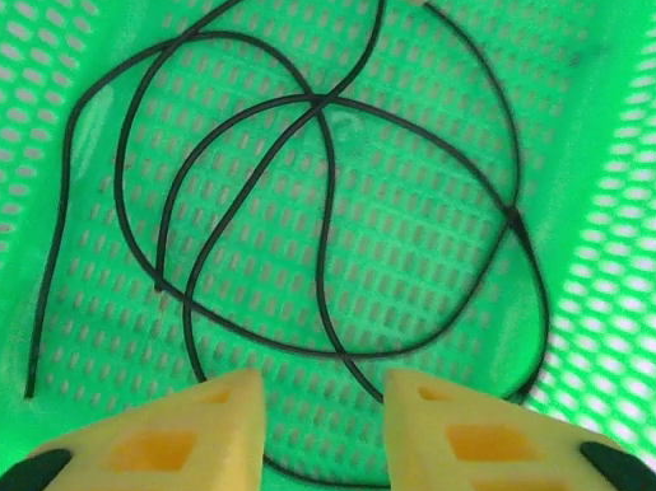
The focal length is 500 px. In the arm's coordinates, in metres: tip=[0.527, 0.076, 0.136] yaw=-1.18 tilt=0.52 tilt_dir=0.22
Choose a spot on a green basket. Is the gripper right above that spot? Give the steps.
Green basket: at (590, 3)
Going straight down, the gripper lands at: (297, 314)
Offset right in the image ~ 0.127 m
Offset up in the image ~ 0.129 m
Image right, in the arm's axes = (cos(yaw), sin(yaw)) = (cos(-1.18), sin(-1.18)) = (0.381, -0.925)
Image up, in the arm's axes = (-sin(yaw), cos(yaw)) = (0.925, 0.381)
Move = offset right * image right + offset up * image up = 0.127 * (0.381, -0.925) + 0.129 * (0.925, 0.381) = (0.168, -0.068) m
Goal = tip + move = (0.527, 0.076) + (0.168, -0.068) = (0.695, 0.008) m
Length of the move = sqrt(0.168**2 + (-0.068)**2) = 0.181 m
Lined up (within 0.02 m)? 0.181 >= 0.02, so no
